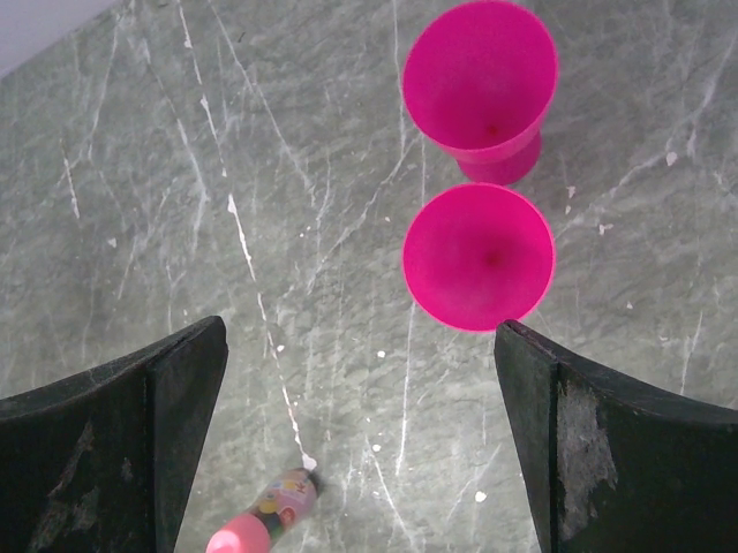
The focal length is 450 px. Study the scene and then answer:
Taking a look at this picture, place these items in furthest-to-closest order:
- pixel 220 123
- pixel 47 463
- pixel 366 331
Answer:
1. pixel 220 123
2. pixel 366 331
3. pixel 47 463

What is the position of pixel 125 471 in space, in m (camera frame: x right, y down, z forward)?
(-0.049, 0.038, 0.086)

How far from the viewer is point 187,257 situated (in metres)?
0.515

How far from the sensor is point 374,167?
0.440 metres

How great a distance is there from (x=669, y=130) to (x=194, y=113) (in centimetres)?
46.7

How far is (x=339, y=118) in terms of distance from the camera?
1.474ft

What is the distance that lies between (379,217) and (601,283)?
8.09 inches

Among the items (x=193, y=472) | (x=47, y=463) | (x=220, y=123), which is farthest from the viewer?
(x=220, y=123)

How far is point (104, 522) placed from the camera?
81 millimetres

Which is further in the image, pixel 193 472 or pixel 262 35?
pixel 262 35

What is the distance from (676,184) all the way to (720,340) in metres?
0.128

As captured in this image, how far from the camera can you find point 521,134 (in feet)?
0.787

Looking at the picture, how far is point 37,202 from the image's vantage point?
0.589 meters

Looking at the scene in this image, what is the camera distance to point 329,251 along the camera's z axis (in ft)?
1.503

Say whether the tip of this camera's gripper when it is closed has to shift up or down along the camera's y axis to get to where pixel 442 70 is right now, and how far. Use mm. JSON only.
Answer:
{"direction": "up", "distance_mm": 143}

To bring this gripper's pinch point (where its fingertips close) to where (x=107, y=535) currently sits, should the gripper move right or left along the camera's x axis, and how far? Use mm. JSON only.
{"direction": "left", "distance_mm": 47}

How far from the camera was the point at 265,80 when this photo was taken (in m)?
0.474

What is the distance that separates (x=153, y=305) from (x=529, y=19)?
1.592ft

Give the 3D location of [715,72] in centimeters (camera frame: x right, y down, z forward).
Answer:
(26.2, -15.6, 34.8)

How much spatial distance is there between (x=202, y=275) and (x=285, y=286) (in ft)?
0.349

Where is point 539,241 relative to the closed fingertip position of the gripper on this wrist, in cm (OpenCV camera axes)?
(9.8, -3.6, 11.8)

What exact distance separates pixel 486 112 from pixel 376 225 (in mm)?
152

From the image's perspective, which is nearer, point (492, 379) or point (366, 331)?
point (492, 379)

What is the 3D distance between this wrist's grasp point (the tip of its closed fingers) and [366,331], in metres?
0.301

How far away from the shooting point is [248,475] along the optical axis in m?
0.499

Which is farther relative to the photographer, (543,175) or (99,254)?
(99,254)

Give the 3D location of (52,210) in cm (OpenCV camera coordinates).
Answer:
(-42.2, -8.2, 58.1)
